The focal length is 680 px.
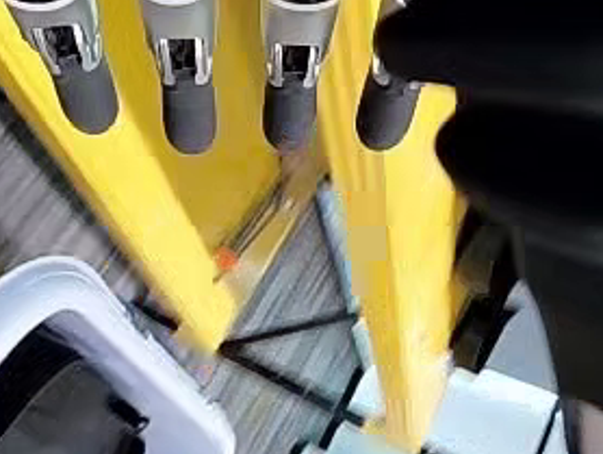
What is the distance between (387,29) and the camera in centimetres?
7.6

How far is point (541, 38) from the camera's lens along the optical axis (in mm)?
56

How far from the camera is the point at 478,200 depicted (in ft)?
0.242

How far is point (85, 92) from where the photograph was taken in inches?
6.02

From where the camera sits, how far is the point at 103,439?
489 millimetres

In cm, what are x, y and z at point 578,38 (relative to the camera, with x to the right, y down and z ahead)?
(2.0, -1.4, 5.4)

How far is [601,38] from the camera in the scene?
0.053 meters

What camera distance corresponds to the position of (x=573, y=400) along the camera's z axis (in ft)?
0.259

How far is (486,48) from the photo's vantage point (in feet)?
0.198

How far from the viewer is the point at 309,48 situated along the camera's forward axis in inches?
5.99
